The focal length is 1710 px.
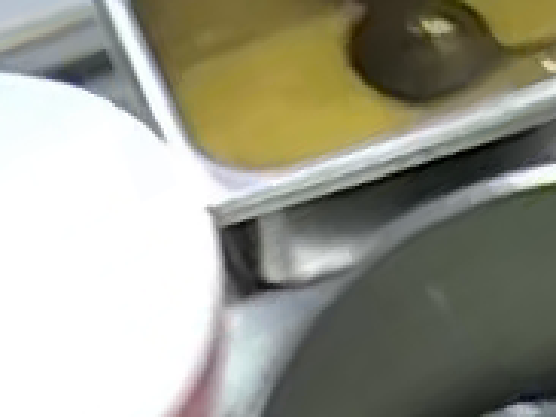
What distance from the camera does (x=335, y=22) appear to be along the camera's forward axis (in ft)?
2.55

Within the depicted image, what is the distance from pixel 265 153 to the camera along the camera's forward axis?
2.509 feet

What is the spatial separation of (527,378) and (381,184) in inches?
5.62

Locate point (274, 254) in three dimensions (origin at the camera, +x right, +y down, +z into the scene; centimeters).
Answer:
(-0.1, 1.9, 71.6)

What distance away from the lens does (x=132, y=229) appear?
633 mm

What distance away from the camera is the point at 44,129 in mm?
655

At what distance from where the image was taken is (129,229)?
63.3 centimetres

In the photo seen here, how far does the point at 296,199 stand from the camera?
2.288 ft

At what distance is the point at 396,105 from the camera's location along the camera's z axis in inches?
30.65

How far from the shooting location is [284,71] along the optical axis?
30.21 inches

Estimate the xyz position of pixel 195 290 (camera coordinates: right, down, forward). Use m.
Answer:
(-0.030, 0.030, 0.619)

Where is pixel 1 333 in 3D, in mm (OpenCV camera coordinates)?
(-100, 45, 621)

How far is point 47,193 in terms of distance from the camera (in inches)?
25.28
